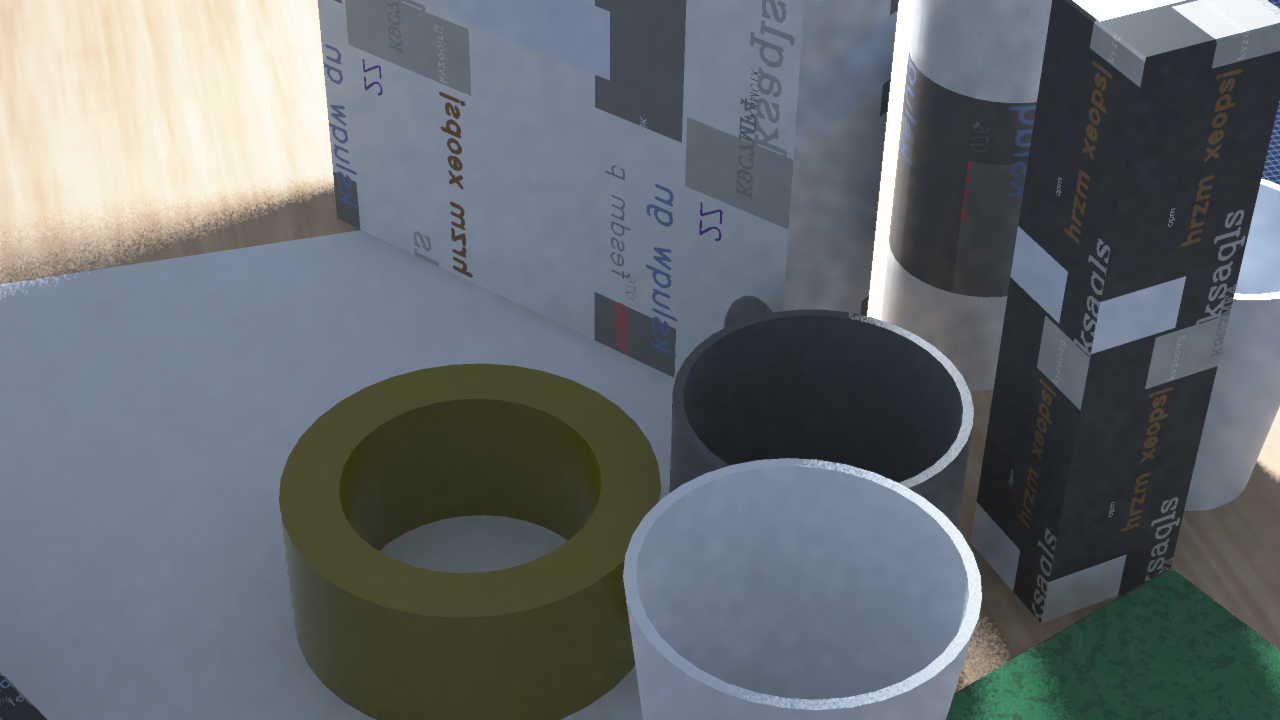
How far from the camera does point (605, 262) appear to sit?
0.72 metres

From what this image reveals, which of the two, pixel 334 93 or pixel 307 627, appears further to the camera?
pixel 334 93

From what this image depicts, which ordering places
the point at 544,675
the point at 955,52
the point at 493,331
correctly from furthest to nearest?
the point at 493,331
the point at 955,52
the point at 544,675

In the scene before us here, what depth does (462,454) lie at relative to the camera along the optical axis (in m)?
0.66

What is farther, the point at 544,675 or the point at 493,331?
the point at 493,331

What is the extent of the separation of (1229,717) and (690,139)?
9.38 inches

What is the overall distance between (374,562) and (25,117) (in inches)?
14.02

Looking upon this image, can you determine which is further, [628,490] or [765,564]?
[628,490]

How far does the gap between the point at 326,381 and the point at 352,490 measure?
0.10 m

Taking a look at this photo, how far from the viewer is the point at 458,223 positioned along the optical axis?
0.76m

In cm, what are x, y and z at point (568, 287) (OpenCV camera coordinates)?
(-2.5, -2.5, 74.3)

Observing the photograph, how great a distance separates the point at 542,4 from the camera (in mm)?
681

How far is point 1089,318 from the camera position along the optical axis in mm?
576

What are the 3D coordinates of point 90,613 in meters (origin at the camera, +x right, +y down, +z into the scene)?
(-0.165, 0.076, 0.642)

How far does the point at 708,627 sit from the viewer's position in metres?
0.55

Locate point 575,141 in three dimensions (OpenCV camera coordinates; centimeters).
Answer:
(-2.1, -7.2, 70.4)

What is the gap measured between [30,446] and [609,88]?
0.22 m

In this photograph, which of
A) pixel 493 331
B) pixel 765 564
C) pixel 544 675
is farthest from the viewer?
pixel 493 331

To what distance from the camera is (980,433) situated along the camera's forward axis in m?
0.71

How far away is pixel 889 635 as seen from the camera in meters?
0.54

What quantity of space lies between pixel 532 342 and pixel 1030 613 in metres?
0.20

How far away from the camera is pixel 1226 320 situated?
598 mm

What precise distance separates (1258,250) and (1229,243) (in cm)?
10.6
